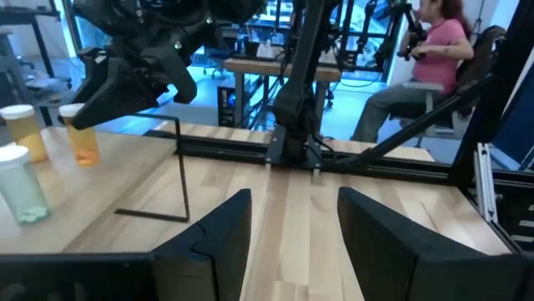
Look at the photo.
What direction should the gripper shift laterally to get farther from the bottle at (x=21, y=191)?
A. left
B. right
B.
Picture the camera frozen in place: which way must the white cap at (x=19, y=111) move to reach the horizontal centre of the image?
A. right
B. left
A.
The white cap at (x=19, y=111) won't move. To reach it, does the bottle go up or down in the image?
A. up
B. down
A.
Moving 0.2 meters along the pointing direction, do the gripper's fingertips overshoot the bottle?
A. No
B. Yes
B.
